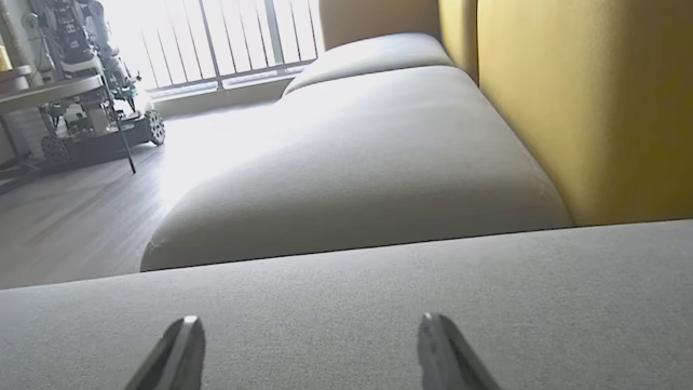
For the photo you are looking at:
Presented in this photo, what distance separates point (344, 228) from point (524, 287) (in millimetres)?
315

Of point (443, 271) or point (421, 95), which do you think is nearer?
point (443, 271)

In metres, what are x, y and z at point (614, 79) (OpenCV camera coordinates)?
(0.252, -0.108, 0.537)

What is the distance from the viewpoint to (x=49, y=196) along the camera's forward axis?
7.369ft

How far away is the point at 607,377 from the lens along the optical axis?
27.1 cm

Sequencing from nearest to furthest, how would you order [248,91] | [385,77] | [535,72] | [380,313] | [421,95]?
[380,313] → [535,72] → [421,95] → [385,77] → [248,91]

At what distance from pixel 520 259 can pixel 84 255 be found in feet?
4.839

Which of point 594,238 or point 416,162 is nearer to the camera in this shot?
point 594,238

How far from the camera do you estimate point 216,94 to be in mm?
3437

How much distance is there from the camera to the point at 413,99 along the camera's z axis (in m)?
1.074

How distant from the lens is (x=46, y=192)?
2289 mm

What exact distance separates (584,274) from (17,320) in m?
0.451

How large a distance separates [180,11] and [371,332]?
3470 mm

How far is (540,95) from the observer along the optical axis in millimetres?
768

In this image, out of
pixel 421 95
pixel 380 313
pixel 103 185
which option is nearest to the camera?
pixel 380 313

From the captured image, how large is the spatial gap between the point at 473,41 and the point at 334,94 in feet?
1.537

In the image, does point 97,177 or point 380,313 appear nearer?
point 380,313

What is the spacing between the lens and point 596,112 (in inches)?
22.36

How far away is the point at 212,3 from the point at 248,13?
23.6cm

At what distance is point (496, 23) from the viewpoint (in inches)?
44.93

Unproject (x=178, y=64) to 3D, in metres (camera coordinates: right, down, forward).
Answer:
(-1.098, -0.854, 3.528)

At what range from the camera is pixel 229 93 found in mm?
3423

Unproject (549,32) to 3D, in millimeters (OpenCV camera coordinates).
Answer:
(257, -204, 724)
